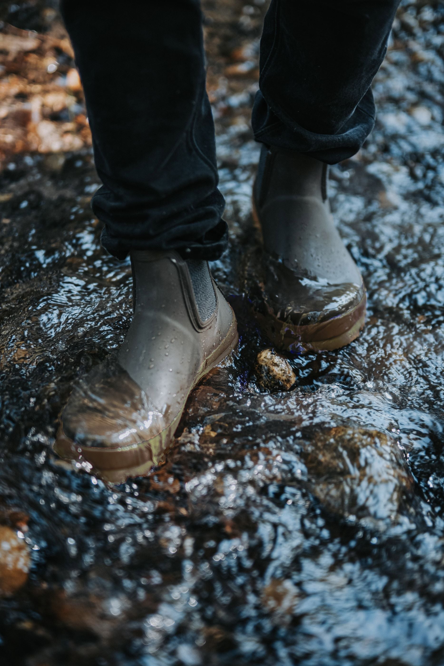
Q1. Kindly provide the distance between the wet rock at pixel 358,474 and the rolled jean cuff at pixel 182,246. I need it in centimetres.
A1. 33.0

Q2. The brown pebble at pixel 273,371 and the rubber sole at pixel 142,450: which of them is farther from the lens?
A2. brown pebble

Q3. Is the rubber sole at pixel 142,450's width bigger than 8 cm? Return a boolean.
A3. True

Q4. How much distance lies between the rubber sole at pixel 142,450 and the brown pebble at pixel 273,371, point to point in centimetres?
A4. 23.9

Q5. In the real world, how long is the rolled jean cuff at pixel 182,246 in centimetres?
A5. 14.8

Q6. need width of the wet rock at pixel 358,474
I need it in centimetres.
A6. 12.7

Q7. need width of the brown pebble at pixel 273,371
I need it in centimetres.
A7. 5.2

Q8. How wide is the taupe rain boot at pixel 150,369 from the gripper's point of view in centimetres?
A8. 9.5

